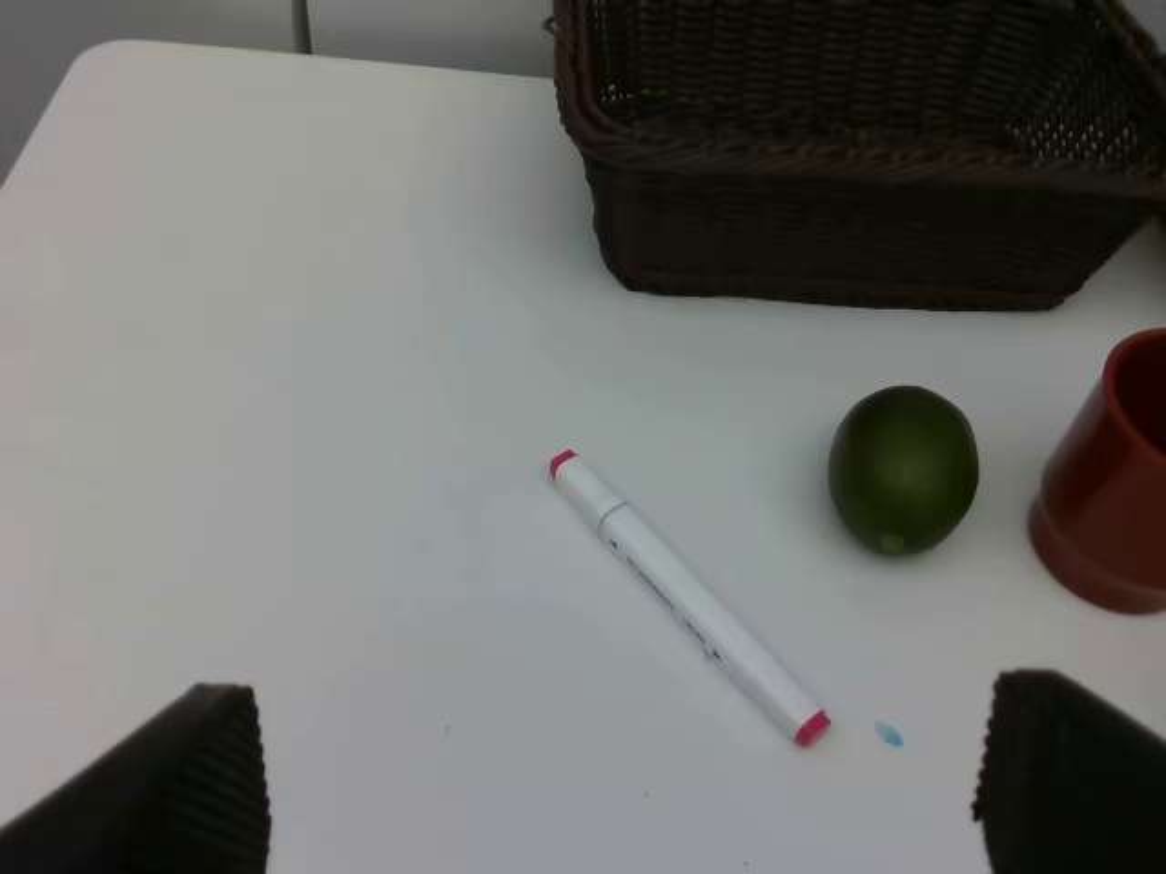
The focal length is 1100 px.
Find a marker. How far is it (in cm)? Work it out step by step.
Location: (751, 665)
Edges: (553, 459), (817, 738)
Apparent size = sqrt((817 - 553)^2 + (738 - 459)^2) = 384 px
Real size ≈ 15.8 cm
Distance = focal length * real size / apparent size = 1100 * 15.8 / 384 = 45.3 cm
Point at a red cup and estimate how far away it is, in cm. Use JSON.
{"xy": [1099, 510], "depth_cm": 42.6}
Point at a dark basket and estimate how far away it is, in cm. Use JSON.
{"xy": [860, 153], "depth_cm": 46.5}
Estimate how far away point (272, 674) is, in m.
0.414
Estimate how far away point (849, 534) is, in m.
0.487
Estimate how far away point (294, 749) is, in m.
0.397
